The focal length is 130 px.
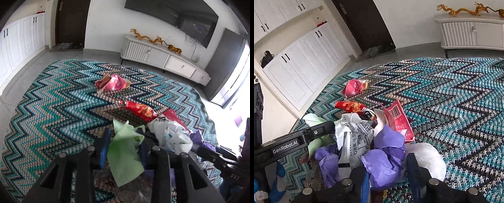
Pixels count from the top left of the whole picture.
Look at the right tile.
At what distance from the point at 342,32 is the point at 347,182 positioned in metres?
2.539

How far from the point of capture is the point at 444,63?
0.823 ft

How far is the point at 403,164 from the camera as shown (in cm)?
10.4

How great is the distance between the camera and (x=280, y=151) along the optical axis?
0.362ft

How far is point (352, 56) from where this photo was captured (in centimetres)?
248.1

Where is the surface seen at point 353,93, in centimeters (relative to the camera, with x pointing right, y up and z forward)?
(-6.0, 2.0, 30.3)

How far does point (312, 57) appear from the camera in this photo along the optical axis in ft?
5.939

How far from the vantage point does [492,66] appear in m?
0.181

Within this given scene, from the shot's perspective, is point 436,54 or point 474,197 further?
point 436,54

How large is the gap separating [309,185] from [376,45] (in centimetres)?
242.0

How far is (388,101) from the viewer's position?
0.795 feet

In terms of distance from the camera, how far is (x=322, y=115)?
32.8 cm

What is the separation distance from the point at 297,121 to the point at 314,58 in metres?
0.988

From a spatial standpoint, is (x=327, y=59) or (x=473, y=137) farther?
(x=327, y=59)

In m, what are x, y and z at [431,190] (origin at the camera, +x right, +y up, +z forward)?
(0.032, -0.054, 0.064)

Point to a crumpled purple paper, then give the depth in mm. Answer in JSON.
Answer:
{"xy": [385, 163], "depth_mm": 101}

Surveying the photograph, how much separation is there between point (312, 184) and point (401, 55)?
5.345ft

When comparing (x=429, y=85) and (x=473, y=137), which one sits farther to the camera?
(x=429, y=85)
